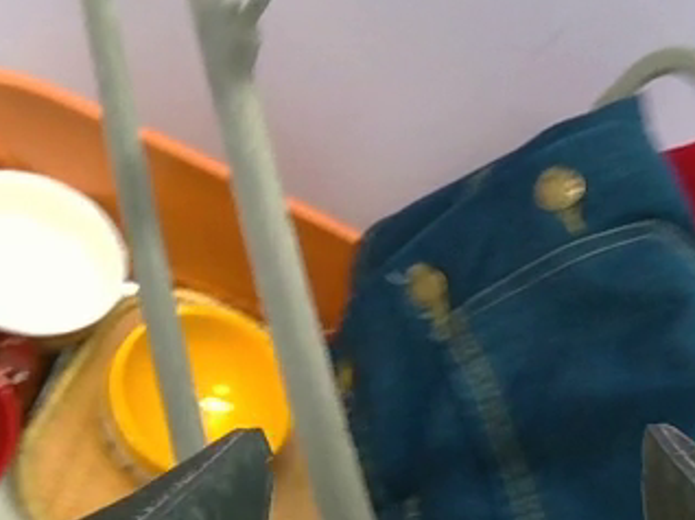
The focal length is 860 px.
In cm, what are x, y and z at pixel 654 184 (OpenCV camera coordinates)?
(12.6, -3.1, 34.0)

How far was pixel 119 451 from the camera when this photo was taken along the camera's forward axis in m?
0.521

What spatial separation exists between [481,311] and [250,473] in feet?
0.758

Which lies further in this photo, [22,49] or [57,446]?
[22,49]

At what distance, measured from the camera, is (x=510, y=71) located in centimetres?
54.6

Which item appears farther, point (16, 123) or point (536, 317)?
point (16, 123)

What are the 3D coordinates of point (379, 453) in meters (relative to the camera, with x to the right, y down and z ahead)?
(0.014, 0.087, 0.382)

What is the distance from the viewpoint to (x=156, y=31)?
0.565 metres

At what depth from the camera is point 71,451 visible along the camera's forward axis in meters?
0.545

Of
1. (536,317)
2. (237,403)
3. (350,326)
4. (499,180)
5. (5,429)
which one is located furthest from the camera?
(237,403)

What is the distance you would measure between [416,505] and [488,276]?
4.01 inches

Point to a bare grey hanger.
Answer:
(298,400)

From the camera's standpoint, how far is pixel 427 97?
57.1 cm

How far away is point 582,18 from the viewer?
0.509m

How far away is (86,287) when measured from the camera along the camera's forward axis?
55.8cm

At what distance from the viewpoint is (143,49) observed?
1.892 feet

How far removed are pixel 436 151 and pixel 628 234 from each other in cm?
28.7

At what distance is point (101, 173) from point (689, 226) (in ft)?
1.244
